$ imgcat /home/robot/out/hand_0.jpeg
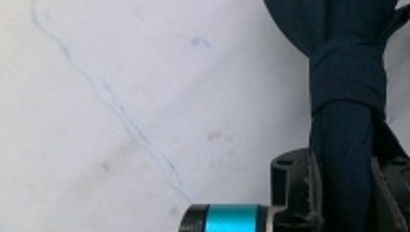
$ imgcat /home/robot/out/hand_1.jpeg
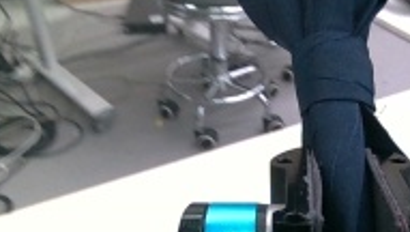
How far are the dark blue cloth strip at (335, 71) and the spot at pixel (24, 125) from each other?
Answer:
154.3 centimeters.
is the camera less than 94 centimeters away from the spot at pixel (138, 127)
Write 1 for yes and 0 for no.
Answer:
0
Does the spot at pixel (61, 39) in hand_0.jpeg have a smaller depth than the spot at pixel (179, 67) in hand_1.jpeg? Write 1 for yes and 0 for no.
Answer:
1
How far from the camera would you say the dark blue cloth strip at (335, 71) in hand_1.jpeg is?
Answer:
9.2 centimeters.
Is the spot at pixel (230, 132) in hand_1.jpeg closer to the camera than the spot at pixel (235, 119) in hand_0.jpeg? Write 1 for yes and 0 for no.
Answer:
0
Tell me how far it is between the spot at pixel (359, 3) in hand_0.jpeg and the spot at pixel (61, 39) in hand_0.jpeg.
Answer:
12.7 centimeters.
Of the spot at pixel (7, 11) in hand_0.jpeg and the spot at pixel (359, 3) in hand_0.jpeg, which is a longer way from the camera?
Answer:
The spot at pixel (7, 11) in hand_0.jpeg.
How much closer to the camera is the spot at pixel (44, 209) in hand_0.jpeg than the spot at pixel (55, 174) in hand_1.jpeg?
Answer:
118.7 centimeters.
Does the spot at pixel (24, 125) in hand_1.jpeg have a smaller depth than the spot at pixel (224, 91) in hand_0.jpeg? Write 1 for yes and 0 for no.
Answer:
0
